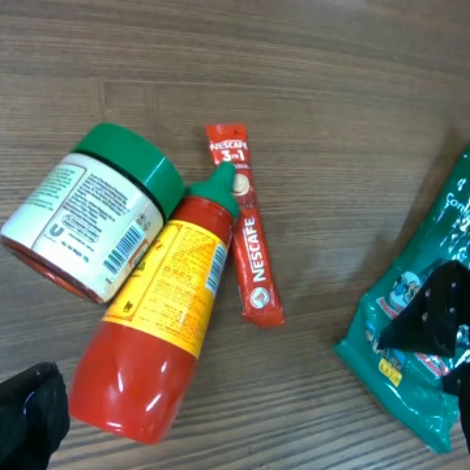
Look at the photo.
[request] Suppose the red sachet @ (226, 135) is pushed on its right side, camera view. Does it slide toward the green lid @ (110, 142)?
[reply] yes
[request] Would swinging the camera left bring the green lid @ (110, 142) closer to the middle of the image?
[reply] yes
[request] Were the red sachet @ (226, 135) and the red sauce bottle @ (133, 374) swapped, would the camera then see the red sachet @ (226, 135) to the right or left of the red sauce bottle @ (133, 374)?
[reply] left
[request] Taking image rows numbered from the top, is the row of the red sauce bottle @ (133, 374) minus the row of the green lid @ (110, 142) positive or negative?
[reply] positive
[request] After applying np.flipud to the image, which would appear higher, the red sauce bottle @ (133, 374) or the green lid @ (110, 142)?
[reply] the red sauce bottle
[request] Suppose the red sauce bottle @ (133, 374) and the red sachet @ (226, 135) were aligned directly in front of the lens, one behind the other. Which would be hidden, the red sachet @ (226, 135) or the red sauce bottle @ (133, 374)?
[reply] the red sachet
